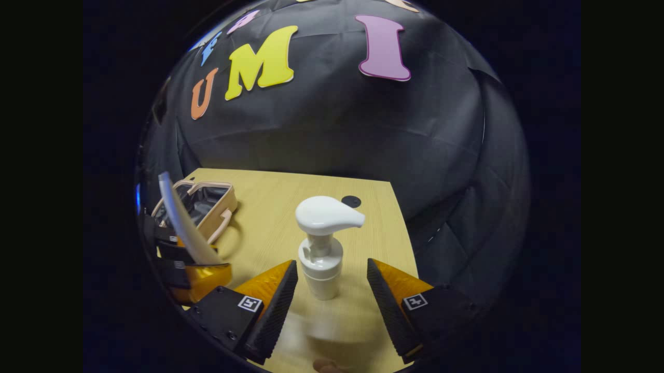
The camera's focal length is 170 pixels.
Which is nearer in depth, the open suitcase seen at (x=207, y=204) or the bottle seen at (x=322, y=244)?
the bottle
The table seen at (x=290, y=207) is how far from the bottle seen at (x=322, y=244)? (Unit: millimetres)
~324 mm
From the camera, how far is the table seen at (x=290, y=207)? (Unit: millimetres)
~434 mm
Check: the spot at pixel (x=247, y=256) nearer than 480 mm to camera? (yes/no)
yes
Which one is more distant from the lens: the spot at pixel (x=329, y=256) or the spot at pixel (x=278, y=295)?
the spot at pixel (x=329, y=256)
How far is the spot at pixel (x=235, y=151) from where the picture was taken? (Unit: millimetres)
~617 mm
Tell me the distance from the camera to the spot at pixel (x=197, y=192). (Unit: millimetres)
~407 mm
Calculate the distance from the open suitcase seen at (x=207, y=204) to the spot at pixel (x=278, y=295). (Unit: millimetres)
~491 mm
